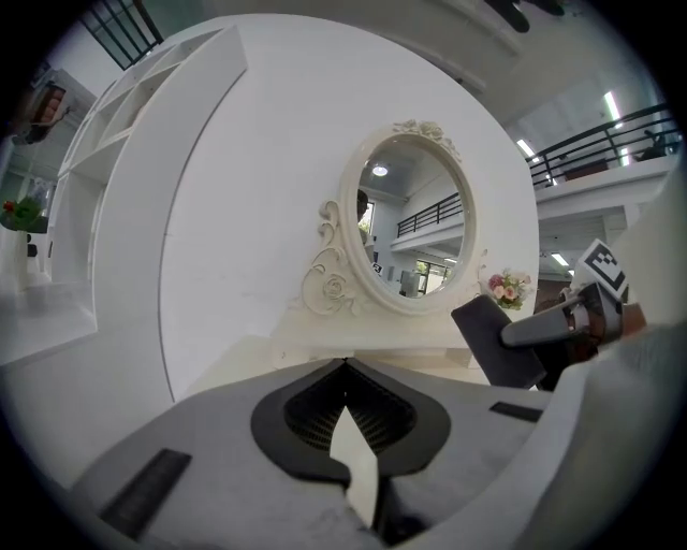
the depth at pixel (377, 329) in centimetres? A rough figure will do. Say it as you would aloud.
Forty-six centimetres.
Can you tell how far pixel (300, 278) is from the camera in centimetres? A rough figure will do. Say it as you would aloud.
Forty-six centimetres.
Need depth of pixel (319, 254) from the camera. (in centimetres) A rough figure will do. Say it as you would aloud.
Forty-two centimetres.
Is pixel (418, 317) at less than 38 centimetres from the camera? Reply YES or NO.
NO.
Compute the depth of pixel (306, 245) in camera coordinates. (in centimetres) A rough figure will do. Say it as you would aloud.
Forty-six centimetres.
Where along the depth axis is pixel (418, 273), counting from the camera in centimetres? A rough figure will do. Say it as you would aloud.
Fifty-one centimetres.
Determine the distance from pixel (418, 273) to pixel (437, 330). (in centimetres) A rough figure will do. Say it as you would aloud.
Twenty-one centimetres.
